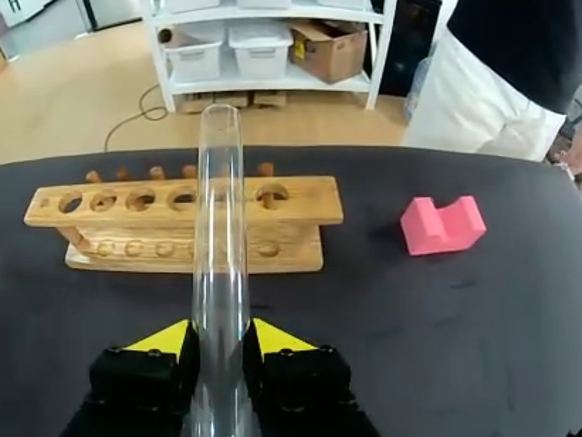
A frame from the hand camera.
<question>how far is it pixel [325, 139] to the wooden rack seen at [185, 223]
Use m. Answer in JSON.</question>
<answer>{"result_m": 1.367}</answer>
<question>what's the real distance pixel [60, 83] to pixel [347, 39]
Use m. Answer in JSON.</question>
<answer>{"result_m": 2.220}</answer>
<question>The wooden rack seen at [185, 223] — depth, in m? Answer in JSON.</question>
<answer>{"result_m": 0.185}</answer>
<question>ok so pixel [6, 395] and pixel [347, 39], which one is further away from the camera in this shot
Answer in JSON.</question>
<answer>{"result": "pixel [347, 39]"}</answer>
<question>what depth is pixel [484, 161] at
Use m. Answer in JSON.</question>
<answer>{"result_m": 0.373}</answer>
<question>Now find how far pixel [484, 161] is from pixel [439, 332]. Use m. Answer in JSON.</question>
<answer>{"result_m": 0.274}</answer>
